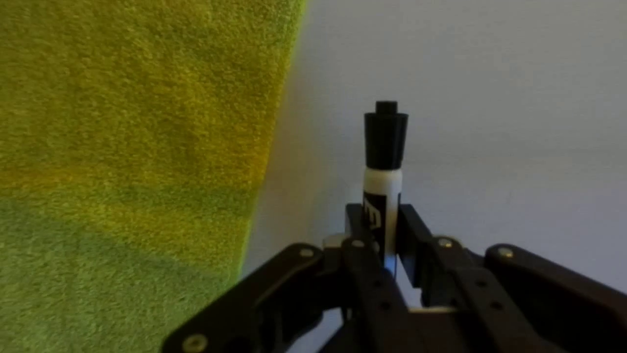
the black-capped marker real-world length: 2.4 in
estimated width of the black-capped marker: 0.6 in
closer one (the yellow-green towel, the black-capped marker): The black-capped marker
